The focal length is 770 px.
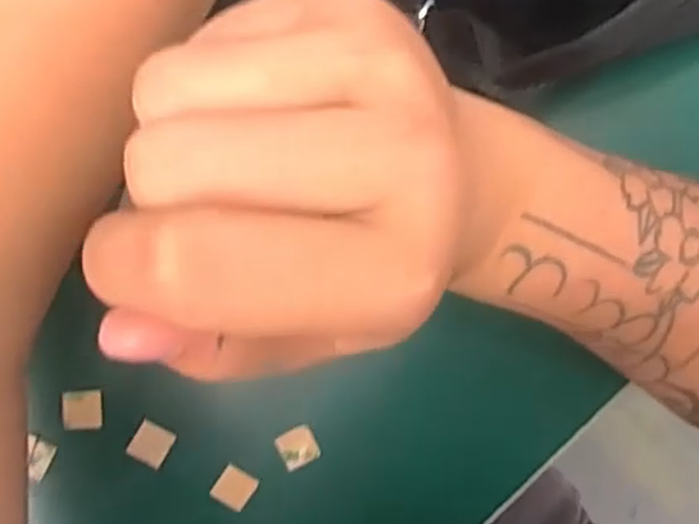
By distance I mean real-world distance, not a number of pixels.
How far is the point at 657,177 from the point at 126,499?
0.866 feet

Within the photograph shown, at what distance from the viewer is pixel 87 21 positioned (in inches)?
8.19

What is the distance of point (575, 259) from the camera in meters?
0.230

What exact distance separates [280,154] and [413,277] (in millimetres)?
35

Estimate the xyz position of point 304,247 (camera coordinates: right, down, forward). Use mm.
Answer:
(-8, -2, 138)

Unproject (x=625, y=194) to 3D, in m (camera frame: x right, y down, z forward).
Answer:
(0.087, -0.021, 0.236)

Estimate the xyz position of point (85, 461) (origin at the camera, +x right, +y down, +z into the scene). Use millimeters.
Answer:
(-113, 87, 346)

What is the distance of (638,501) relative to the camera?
1.144 m

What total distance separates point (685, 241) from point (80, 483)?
26.7cm

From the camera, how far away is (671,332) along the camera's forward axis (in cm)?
25.3

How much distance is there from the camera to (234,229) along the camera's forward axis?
132 millimetres

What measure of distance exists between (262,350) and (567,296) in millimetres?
109

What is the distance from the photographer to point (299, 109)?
15.2 cm

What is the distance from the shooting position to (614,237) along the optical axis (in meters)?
0.233

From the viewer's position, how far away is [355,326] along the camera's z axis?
146 mm

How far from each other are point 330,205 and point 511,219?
3.43 inches

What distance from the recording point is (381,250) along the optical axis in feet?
0.479
